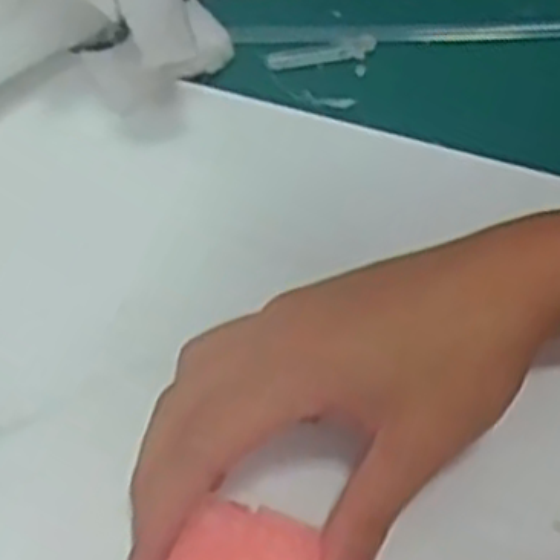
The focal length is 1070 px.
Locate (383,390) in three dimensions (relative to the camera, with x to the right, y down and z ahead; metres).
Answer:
(0.032, 0.034, 0.330)

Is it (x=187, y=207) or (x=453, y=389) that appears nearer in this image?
(x=453, y=389)

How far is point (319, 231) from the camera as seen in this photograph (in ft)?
1.446

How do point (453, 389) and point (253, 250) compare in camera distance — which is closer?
point (453, 389)

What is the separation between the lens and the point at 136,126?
1.521 feet

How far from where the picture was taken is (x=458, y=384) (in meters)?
0.329

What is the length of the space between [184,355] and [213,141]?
11.3 cm

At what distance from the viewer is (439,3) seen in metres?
0.494

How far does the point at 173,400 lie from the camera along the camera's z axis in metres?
0.355

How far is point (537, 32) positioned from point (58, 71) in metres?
0.214

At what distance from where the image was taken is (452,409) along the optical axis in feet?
1.084

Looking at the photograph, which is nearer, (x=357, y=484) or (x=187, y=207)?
(x=357, y=484)

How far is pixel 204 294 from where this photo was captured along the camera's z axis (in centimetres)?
42.9

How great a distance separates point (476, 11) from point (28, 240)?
8.88 inches

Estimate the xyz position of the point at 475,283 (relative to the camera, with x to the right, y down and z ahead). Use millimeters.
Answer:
(62, 1, 339)

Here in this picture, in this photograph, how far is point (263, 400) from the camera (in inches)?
12.95

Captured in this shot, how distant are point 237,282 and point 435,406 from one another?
0.127m

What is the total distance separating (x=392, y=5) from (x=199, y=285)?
6.66 inches

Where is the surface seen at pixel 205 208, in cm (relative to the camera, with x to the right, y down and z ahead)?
(-3.0, -2.9, 44.1)

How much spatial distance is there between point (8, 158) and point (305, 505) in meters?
0.196

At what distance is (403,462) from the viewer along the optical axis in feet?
1.102
